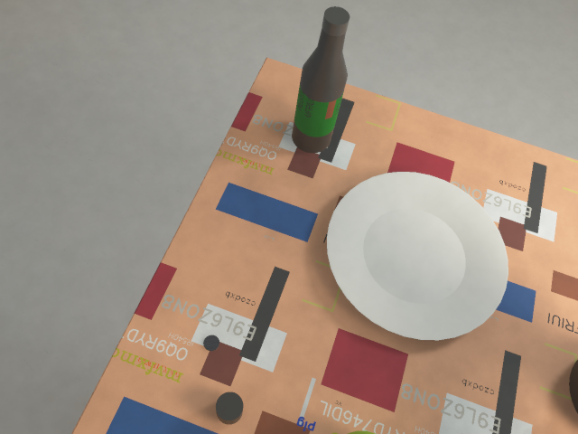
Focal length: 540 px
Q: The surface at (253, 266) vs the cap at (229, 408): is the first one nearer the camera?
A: no
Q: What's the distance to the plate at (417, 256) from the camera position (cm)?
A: around 74.1 centimetres
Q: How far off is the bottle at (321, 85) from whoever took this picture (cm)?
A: around 68.6 centimetres
